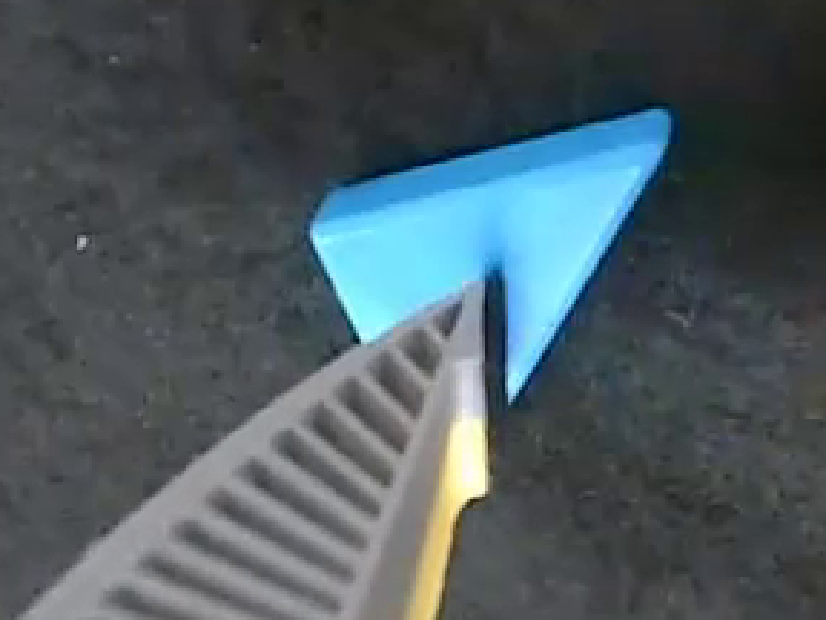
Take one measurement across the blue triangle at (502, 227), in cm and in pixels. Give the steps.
Real span ≈ 2.4 cm
Opposite edges: (483, 149), (538, 369)
Span in the image = sqrt((538 - 483)^2 + (369 - 149)^2) = 227 px
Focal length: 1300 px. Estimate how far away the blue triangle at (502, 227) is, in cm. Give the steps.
Distance = focal length * real span / span in the image = 1300 * 2.4 / 227 = 13.7 cm
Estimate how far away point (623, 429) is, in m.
0.14
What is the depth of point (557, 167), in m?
0.12
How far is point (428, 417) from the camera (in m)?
0.10
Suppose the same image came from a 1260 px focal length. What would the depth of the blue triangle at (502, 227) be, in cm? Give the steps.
Distance = focal length * real span / span in the image = 1260 * 2.4 / 227 = 13.3 cm
